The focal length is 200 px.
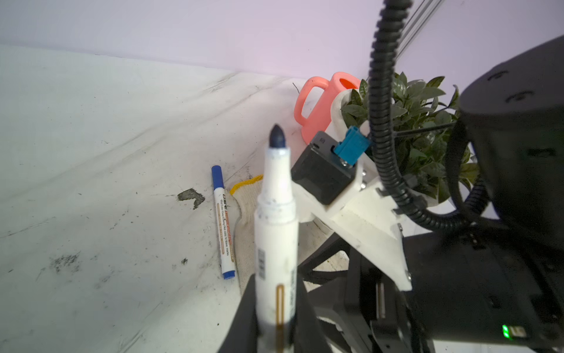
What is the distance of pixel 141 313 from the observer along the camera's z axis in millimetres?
180

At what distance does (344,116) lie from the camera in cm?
21.3

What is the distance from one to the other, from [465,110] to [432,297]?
9.1 cm

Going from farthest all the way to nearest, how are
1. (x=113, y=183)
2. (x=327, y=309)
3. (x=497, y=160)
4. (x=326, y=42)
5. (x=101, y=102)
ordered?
1. (x=326, y=42)
2. (x=101, y=102)
3. (x=113, y=183)
4. (x=327, y=309)
5. (x=497, y=160)

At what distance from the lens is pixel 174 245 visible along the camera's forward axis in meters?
0.219

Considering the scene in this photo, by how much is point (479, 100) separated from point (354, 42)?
0.552 m

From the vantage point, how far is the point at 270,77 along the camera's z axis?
48.9 cm

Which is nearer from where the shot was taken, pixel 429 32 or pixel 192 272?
pixel 192 272

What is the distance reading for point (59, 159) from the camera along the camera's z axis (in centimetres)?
22.2

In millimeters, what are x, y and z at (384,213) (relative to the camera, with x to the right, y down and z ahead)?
(65, 22, 119)

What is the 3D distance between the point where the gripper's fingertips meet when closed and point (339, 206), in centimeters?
5.3

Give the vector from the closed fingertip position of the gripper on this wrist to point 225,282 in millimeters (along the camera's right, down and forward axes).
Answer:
(-55, 61, 124)

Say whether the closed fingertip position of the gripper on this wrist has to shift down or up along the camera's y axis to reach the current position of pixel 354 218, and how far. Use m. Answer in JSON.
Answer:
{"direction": "up", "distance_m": 0.025}

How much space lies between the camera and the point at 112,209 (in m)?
0.215

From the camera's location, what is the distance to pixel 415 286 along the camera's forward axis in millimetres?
113

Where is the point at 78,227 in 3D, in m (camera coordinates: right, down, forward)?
(-0.196, 0.050, 0.196)

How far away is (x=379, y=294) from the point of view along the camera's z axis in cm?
11.3

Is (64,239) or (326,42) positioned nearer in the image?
(64,239)

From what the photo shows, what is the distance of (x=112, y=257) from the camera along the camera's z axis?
0.194 metres

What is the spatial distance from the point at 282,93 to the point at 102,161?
1.183ft

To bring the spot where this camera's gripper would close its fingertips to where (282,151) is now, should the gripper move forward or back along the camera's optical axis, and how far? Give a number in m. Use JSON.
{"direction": "back", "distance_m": 0.042}

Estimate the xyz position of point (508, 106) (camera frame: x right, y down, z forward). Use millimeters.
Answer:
(84, -23, 72)

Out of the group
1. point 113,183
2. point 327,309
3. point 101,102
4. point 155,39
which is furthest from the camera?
point 155,39

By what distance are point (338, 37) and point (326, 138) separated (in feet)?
1.623

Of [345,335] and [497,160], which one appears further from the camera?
[345,335]

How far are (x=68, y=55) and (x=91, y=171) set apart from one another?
0.673ft

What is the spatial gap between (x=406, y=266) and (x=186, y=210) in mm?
227
